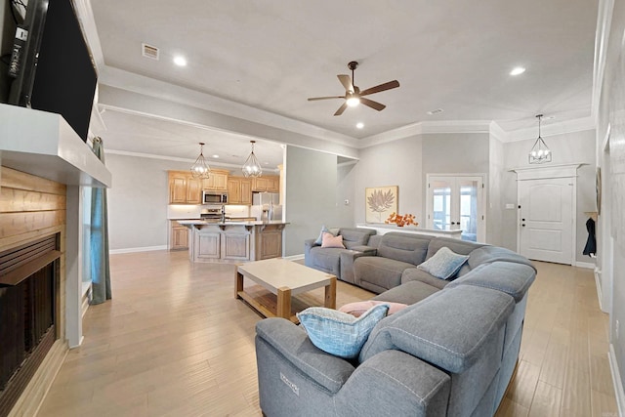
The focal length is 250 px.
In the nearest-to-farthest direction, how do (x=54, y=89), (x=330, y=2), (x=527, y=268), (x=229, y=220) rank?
(x=54, y=89)
(x=527, y=268)
(x=330, y=2)
(x=229, y=220)

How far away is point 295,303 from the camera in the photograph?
3.25 meters

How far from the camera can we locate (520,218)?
598 centimetres

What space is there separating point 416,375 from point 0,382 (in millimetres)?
2042

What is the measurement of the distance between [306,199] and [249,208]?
3.95 metres

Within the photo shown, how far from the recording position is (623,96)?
1432 mm

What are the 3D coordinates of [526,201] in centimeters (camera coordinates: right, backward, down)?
(514, -590, -16)

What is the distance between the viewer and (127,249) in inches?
262

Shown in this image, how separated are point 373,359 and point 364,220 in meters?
6.33

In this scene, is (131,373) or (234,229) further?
(234,229)

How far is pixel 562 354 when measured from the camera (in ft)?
7.22

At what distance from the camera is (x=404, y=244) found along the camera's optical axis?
3.73m

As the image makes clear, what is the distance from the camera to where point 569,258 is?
5332mm

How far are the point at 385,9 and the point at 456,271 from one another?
9.31ft

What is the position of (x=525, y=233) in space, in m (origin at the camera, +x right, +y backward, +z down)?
(5.13, -5.92, 0.61)

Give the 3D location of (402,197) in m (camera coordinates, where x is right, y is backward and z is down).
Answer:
(2.22, -6.05, -0.26)

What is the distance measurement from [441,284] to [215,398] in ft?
7.67

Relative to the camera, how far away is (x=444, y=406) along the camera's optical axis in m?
0.81

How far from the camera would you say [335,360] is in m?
1.09

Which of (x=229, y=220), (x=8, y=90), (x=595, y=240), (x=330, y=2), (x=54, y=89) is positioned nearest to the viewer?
(x=8, y=90)

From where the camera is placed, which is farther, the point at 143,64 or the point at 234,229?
the point at 234,229

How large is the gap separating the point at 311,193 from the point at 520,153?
5238 millimetres

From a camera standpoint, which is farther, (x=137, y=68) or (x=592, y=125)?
(x=592, y=125)
